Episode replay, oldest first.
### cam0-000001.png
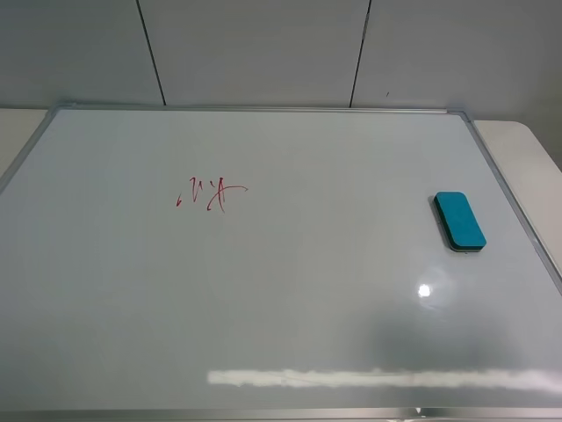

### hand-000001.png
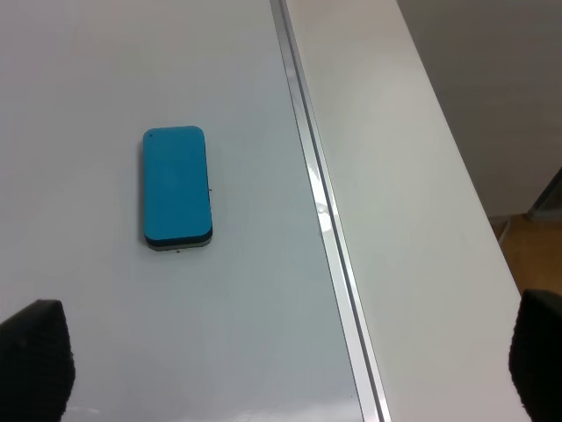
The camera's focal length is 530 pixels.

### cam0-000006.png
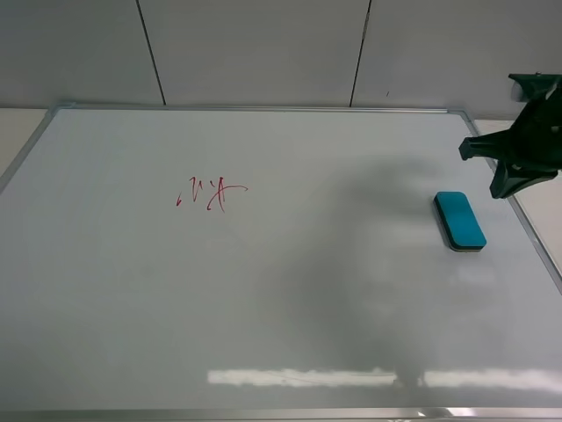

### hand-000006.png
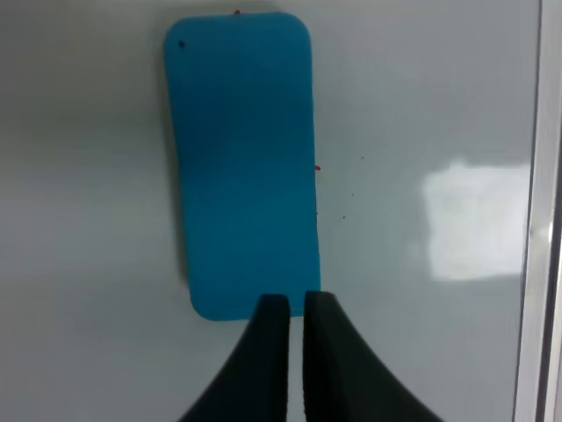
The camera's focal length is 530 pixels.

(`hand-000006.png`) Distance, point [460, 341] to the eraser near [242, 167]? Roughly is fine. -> Approximately 0.11 metres.
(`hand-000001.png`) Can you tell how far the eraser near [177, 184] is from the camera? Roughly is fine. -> 0.43 metres or so.
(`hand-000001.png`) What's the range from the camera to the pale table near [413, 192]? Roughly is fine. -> Close to 0.47 metres.
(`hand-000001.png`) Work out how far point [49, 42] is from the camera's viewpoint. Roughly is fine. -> Close to 0.54 metres.
